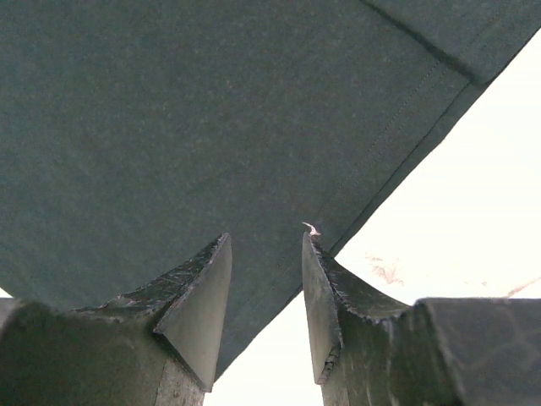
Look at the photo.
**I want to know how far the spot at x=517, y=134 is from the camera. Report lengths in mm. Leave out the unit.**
195

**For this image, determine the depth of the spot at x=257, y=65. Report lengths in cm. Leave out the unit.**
20.5

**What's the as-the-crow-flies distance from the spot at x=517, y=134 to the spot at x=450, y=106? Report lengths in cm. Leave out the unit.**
4.4

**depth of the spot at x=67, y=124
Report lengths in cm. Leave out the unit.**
23.3

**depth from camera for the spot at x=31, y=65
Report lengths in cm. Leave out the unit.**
22.7

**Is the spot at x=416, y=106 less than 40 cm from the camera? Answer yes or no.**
Yes

